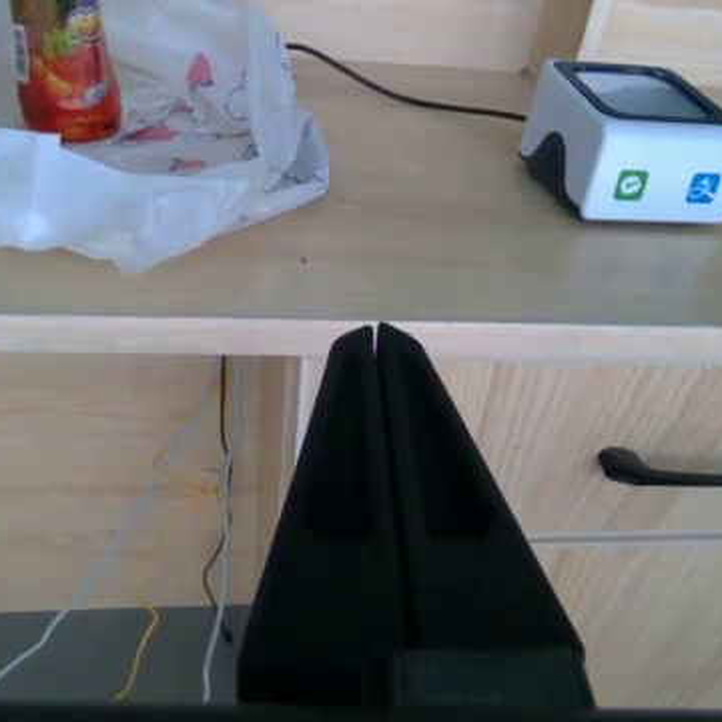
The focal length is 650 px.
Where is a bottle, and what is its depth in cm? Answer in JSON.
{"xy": [69, 87], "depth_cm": 40.3}
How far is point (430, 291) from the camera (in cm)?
29.9
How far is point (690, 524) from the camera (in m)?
0.370
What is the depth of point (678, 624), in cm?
43.6
